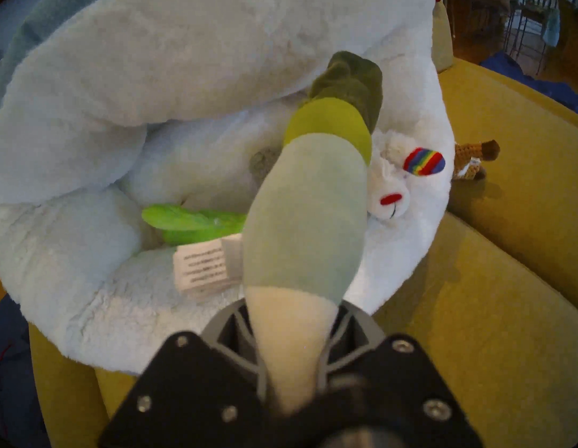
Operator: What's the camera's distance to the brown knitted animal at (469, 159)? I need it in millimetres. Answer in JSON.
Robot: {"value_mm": 359}
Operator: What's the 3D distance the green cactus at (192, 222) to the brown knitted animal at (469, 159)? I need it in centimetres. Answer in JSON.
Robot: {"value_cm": 39.2}
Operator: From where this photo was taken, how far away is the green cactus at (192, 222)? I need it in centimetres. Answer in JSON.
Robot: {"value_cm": 23.8}
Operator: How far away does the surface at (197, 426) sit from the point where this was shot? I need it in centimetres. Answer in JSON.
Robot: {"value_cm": 5.1}
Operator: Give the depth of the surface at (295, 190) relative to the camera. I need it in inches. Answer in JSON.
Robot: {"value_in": 3.3}
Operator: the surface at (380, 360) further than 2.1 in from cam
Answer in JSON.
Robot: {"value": true}
